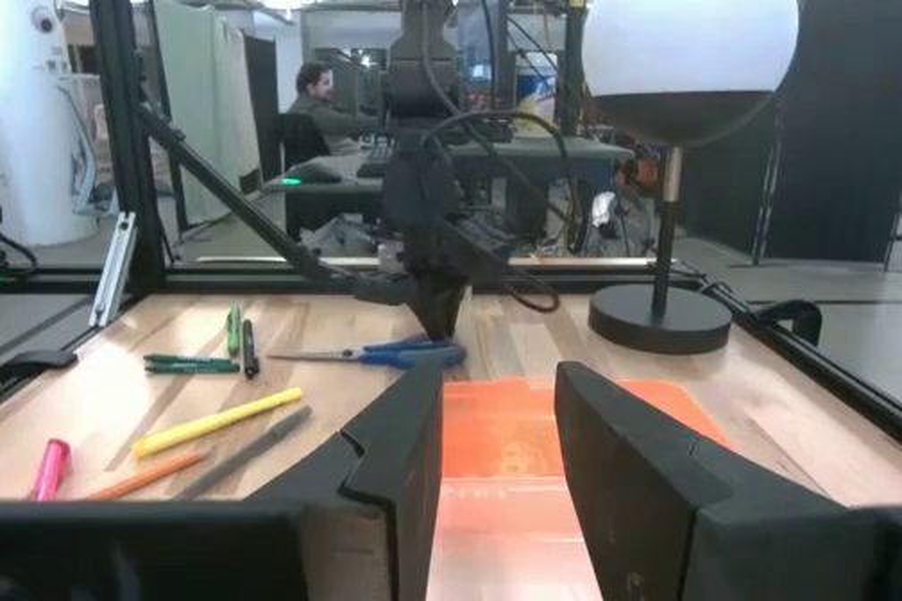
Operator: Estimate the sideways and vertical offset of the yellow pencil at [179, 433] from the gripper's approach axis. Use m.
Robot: 0.212 m left, 0.204 m down
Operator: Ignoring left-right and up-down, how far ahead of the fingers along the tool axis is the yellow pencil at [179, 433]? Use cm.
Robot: 27.3 cm
